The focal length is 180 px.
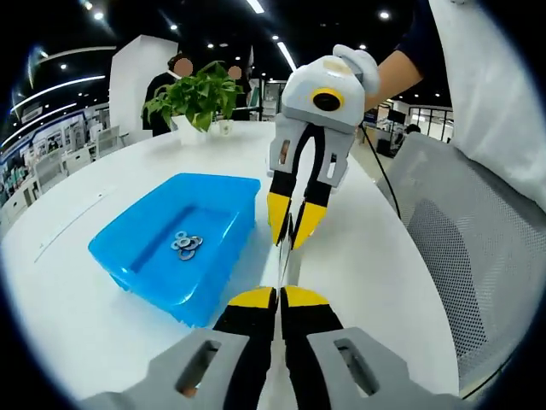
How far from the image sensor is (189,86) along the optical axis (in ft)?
1.61

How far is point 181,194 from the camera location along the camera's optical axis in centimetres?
22.3

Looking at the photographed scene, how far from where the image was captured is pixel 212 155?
485 millimetres

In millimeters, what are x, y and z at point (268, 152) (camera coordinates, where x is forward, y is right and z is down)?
(533, -24, -160)

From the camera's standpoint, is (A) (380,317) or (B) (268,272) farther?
(B) (268,272)

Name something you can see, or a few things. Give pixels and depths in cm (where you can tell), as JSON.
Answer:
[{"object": "container", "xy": [145, 256], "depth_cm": 14.9}, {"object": "mesh chair", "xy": [478, 256]}, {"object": "potted plant", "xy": [198, 98], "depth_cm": 50.3}, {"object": "tweezers", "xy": [284, 266]}]

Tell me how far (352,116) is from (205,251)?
0.19 meters

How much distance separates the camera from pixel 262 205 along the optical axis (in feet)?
0.86

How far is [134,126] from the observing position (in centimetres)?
200.1

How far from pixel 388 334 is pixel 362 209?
203 millimetres

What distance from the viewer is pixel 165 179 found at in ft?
1.09

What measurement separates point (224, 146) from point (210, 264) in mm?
564

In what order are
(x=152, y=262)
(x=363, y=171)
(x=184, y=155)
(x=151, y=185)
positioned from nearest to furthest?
(x=152, y=262) < (x=151, y=185) < (x=363, y=171) < (x=184, y=155)

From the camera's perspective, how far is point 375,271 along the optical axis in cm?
15.8

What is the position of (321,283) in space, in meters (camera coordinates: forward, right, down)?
(0.149, 0.041, 0.071)

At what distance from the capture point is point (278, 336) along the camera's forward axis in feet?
0.34

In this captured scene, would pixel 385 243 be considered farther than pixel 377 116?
No

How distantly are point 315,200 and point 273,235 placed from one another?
0.164 ft
